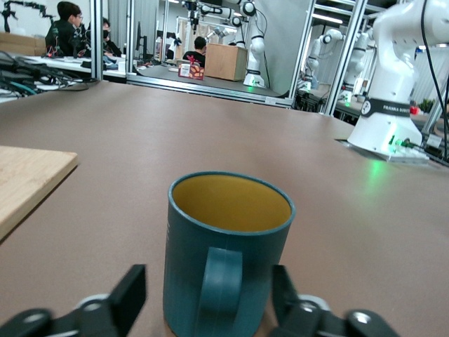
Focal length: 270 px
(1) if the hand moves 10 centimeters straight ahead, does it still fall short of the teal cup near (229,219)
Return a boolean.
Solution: False
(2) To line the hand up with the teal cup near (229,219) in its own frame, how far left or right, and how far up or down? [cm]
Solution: 1.3 centimeters right; 2.2 centimeters up
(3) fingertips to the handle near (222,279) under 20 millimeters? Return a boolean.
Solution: False
